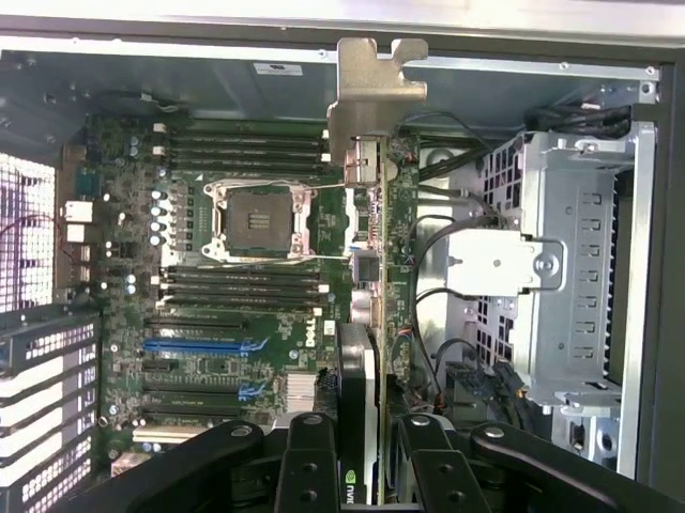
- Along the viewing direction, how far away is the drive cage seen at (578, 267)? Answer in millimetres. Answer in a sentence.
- The camera is separated from the drive cage seen at (578, 267) by 309 millimetres.
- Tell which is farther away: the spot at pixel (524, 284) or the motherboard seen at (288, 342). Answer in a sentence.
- Between the spot at pixel (524, 284) and the motherboard seen at (288, 342), the object deeper in the scene is the motherboard seen at (288, 342).
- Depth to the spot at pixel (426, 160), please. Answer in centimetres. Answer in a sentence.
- Measured from the camera, the spot at pixel (426, 160) is 40 centimetres away.
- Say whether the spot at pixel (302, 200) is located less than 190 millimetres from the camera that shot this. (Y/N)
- N
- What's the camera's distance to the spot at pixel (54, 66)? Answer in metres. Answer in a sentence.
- The estimated depth of the spot at pixel (54, 66) from the camera is 0.26 metres.
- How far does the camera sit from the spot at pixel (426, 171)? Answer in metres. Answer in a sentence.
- Seen from the camera, the spot at pixel (426, 171) lies at a depth of 0.40 metres.
